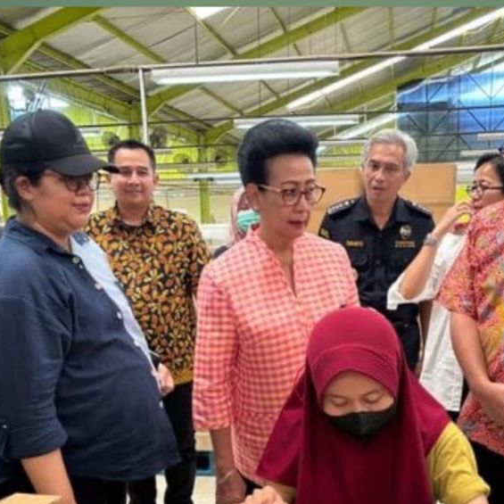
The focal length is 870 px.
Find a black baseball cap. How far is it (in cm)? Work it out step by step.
Pixel: (48, 144)
Edges: (3, 133), (116, 167)
Apparent size = sqrt((116 - 3)^2 + (167 - 133)^2) = 118 px
Actual size ≈ 24.6 cm
Distance from the camera = focal length * actual size / apparent size = 870 * 24.6 / 118 = 181.4 cm
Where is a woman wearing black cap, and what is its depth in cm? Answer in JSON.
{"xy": [61, 348], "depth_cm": 183.0}
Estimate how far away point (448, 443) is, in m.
1.907
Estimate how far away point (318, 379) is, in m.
1.786
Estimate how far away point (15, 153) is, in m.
1.814
